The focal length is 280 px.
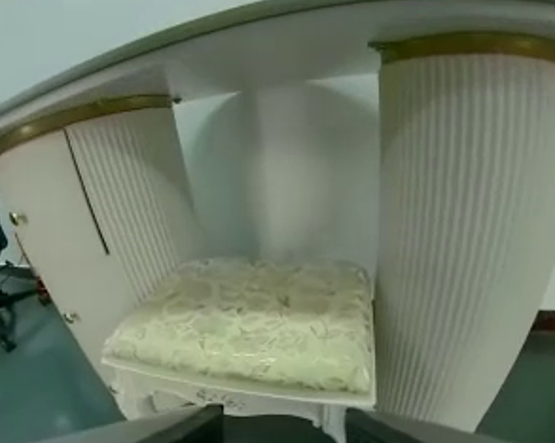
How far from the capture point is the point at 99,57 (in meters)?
0.266

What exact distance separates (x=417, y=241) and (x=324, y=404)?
0.760 ft

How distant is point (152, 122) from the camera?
1.616ft

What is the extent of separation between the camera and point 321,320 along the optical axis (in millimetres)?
306

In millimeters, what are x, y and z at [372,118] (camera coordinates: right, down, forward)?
(226, -254, 675)

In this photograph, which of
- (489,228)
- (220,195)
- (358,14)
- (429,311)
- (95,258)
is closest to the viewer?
(358,14)

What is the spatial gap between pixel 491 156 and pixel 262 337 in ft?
1.012

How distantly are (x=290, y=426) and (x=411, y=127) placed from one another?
2.080ft

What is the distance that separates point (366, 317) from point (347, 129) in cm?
51.9

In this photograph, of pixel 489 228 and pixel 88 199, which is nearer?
pixel 489 228

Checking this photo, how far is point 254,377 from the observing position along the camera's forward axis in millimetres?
251

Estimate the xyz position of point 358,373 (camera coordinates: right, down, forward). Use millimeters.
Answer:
(79, 143, 241)

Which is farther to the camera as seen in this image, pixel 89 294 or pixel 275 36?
pixel 89 294

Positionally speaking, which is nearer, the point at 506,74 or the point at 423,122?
the point at 506,74

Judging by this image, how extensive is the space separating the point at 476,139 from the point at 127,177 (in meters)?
0.491

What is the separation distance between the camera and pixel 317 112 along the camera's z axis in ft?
2.327

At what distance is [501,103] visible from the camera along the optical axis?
0.775 ft

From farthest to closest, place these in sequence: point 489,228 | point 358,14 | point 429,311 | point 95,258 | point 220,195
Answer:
1. point 220,195
2. point 95,258
3. point 429,311
4. point 489,228
5. point 358,14

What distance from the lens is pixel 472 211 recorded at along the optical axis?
286 millimetres

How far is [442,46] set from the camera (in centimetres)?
25.1

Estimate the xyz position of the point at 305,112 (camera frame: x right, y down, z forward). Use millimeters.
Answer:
(70, -275, 717)

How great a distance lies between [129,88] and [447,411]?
72.4 centimetres

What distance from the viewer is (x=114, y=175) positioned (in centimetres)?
44.0
